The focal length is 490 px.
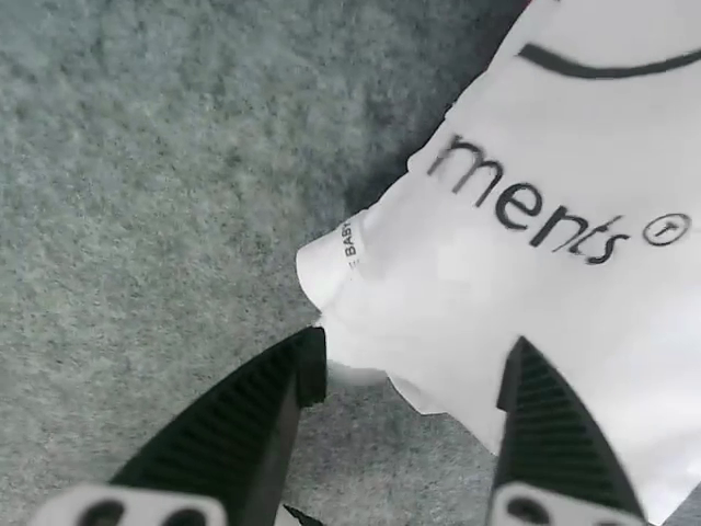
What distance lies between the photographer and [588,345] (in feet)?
0.486

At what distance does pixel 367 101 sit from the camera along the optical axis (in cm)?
17.1

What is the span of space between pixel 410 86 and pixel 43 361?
0.679ft

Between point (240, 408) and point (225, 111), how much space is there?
0.373 feet

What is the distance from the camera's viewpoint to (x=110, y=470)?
0.876 ft

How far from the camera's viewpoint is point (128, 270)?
207mm

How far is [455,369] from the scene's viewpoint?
0.517 ft

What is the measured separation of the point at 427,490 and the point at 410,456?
26 mm

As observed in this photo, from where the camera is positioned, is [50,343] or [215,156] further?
[50,343]

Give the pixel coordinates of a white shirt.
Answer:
(526, 219)

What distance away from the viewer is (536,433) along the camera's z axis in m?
0.092

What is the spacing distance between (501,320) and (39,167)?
0.176 meters

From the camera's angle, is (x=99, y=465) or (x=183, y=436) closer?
(x=183, y=436)

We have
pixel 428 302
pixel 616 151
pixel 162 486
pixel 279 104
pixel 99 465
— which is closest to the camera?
pixel 162 486

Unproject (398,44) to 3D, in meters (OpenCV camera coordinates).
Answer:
(0.012, -0.072, 0.162)

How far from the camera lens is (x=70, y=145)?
182 mm

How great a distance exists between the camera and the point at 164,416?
24.7cm

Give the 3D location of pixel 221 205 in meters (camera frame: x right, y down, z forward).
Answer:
(-0.054, -0.023, 0.191)
